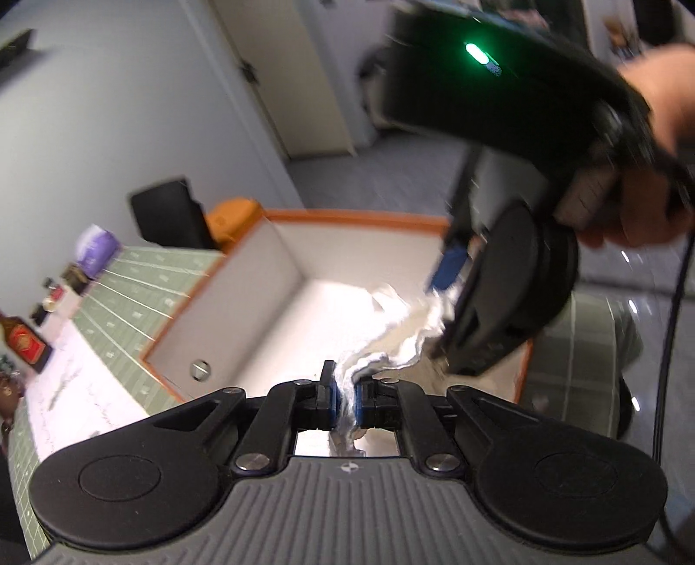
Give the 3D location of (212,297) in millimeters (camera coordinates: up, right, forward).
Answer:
(-8, -141, 317)

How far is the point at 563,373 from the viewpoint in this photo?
22.9 cm

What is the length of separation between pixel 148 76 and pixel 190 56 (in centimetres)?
23.0

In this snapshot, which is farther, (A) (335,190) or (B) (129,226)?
(A) (335,190)

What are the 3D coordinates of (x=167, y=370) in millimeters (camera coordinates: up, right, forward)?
(-80, -180, 280)

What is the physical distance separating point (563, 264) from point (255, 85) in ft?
9.871

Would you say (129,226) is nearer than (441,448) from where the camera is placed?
No

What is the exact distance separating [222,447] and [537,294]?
0.102 meters

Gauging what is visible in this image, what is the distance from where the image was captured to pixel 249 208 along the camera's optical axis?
1.073 m

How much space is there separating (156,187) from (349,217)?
0.638 metres

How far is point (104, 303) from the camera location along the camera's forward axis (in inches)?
25.44

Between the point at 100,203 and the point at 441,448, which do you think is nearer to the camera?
the point at 441,448

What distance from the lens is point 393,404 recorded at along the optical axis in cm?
9.9

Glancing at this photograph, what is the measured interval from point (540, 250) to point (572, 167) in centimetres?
3.0

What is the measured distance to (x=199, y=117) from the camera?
3.700 ft

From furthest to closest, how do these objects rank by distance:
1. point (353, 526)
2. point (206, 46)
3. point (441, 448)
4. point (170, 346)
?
point (206, 46)
point (170, 346)
point (441, 448)
point (353, 526)

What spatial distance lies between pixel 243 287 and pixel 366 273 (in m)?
0.138

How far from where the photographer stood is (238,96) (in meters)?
1.270

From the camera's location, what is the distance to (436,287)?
0.212 m

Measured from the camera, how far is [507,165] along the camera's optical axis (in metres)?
0.112

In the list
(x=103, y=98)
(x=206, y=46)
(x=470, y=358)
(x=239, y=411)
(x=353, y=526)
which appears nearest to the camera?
(x=353, y=526)

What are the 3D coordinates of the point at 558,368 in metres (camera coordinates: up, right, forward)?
(-0.068, 0.182, 0.234)

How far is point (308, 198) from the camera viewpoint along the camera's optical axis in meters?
2.231
